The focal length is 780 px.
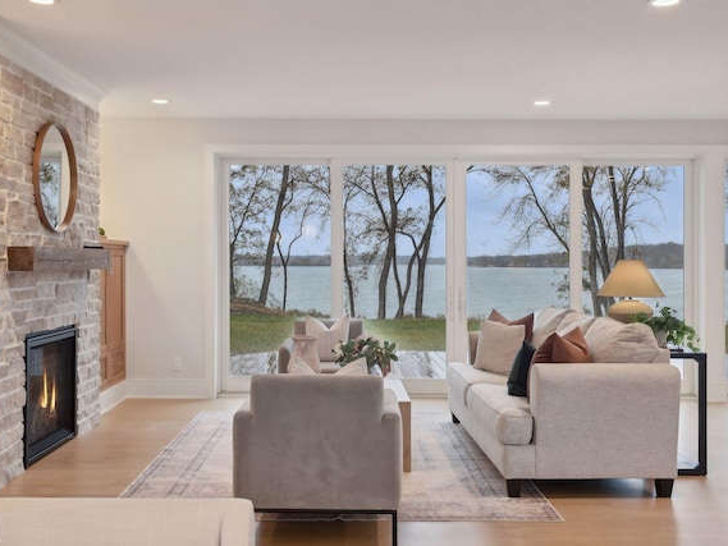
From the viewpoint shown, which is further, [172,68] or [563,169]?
[563,169]

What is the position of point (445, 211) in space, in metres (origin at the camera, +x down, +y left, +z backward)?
(-0.59, -0.78, -7.42)

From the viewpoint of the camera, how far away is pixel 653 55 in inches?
195

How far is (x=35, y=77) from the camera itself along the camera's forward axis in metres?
5.00

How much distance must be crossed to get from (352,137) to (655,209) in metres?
3.01

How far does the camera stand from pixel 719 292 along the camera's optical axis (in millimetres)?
7194

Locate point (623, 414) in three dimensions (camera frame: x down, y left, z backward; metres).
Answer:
(0.77, -1.40, -4.17)

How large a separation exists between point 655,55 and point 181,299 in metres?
4.56

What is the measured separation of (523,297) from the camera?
7405 millimetres

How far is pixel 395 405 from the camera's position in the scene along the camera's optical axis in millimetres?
3718

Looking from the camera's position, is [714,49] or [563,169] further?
[563,169]

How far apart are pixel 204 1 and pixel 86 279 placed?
268 centimetres

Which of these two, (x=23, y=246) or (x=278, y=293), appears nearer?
(x=23, y=246)

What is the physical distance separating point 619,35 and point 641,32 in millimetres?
121

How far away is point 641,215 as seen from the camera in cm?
748

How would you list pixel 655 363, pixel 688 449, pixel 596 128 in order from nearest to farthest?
pixel 655 363 → pixel 688 449 → pixel 596 128

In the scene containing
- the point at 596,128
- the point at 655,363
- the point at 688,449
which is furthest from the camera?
the point at 596,128

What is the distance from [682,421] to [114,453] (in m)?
4.35

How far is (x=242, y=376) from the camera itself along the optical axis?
7.53m

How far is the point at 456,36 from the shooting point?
179 inches

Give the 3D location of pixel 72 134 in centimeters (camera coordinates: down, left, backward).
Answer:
(-100, 210, -565)

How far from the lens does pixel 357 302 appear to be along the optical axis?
24.4 ft

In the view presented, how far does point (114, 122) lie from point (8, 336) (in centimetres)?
320
